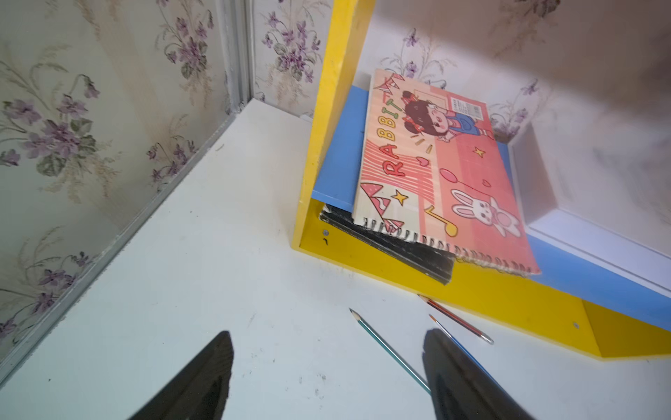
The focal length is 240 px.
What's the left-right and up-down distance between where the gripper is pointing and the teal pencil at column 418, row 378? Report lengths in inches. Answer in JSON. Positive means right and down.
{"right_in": 4.3, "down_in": 8.9}
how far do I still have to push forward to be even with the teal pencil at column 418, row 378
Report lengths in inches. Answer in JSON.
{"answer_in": 4.4}
